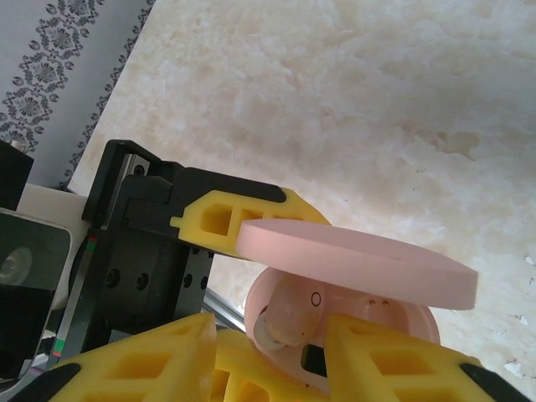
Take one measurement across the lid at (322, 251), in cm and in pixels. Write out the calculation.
Real size: about 5.5 cm
Edges: (240, 232), (476, 289)
Size in pixels = sqrt((476 - 240)^2 + (289 - 232)^2) = 243 px
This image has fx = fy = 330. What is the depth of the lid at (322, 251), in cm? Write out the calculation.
Depth = focal length * real size / size in pixels = 330 * 5.5 / 243 = 7.5 cm
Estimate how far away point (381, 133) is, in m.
0.371
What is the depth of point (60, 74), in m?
0.542
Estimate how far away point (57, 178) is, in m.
0.606
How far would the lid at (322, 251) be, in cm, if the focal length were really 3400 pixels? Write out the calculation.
Depth = focal length * real size / size in pixels = 3400 * 5.5 / 243 = 77.0 cm
